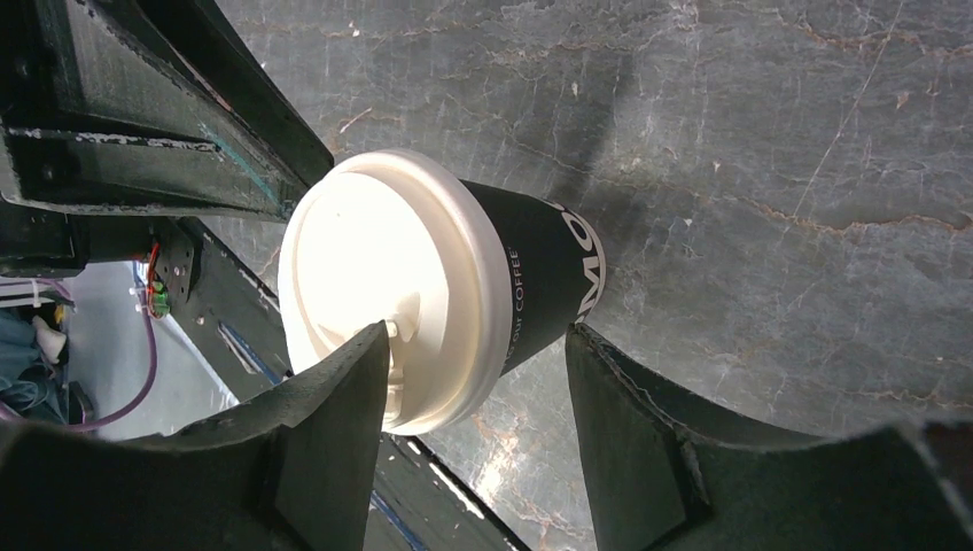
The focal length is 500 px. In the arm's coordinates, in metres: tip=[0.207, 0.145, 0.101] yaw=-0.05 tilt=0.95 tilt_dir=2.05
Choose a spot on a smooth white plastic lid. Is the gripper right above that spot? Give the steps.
Smooth white plastic lid: at (394, 257)
Going straight down, the gripper lands at: (478, 332)
Gap right in the picture ≈ -0.012 m
Gap up in the picture ≈ 0.023 m
Picture right, in the arm's axes = (cos(yaw), sin(yaw)) = (cos(-0.05), sin(-0.05)) = (0.999, -0.050)
Picture up, in the arm's axes = (-sin(yaw), cos(yaw)) = (0.050, 0.999)
Move = gap right × picture right + gap up × picture up = -0.012 × (0.999, -0.050) + 0.023 × (0.050, 0.999) = (-0.011, 0.024) m
Goal = tip + move = (0.207, 0.145) + (-0.011, 0.024) = (0.196, 0.169) m
Length of the move = √((-0.011)² + 0.024²) = 0.026 m
Lined up (within 0.02 m)? 0.026 ≥ 0.02, so no
